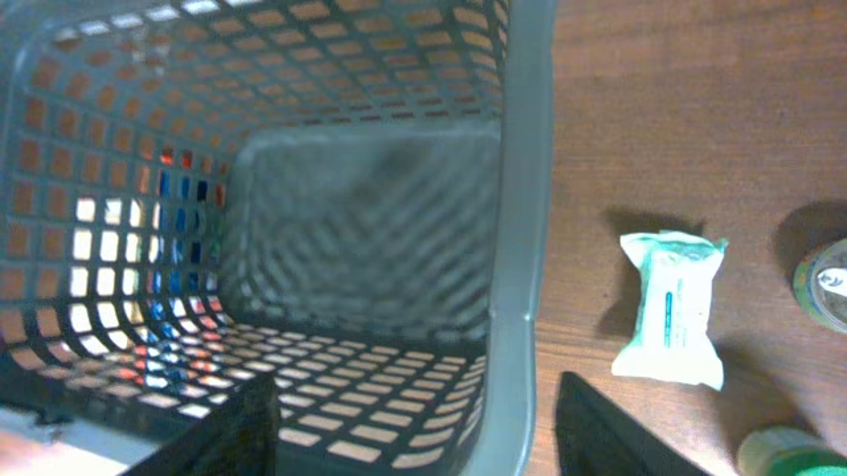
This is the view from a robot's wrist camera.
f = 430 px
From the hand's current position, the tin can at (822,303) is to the right.
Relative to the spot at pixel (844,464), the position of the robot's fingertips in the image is higher.
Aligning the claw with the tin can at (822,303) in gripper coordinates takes 0.298 m to the right and 0.105 m down.
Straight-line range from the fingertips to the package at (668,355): 0.324 m.
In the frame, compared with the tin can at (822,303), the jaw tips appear lower.
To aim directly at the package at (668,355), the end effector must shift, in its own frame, down.
